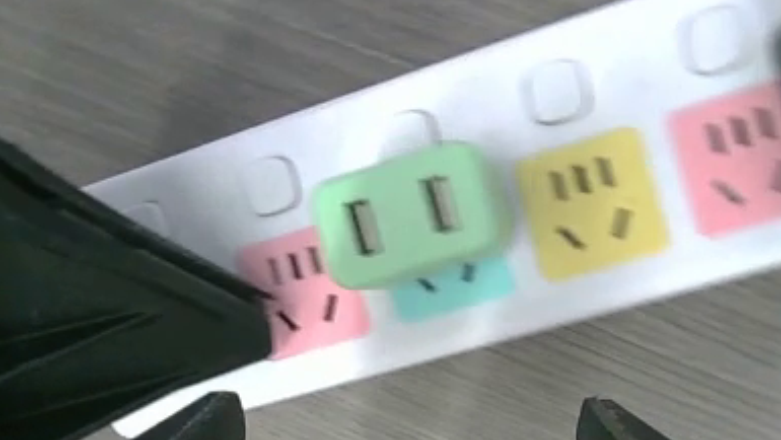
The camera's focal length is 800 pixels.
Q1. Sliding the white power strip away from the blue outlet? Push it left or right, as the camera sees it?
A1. right

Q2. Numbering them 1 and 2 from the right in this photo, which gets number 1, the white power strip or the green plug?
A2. the white power strip

